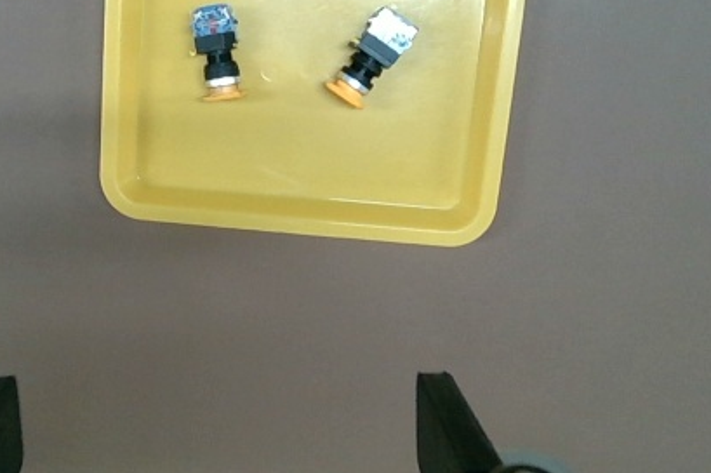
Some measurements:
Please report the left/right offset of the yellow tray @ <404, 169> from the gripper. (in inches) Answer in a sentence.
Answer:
To be in line with the yellow tray @ <404, 169>, the fingertips should slide 5.4 inches right.
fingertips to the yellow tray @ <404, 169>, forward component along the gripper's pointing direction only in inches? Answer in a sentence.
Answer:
The approach depth from the fingertips to the yellow tray @ <404, 169> is about 16.5 inches.
